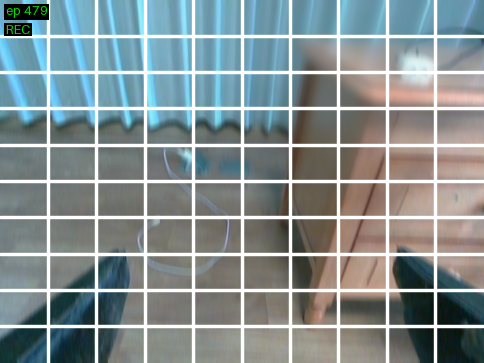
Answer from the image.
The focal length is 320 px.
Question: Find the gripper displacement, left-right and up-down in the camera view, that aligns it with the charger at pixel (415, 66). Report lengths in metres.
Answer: 0.237 m right, then 0.011 m up

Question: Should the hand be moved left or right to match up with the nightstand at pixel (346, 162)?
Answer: right

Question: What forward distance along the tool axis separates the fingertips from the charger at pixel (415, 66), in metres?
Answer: 0.362 m

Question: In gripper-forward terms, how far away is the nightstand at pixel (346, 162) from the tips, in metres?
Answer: 0.362 m

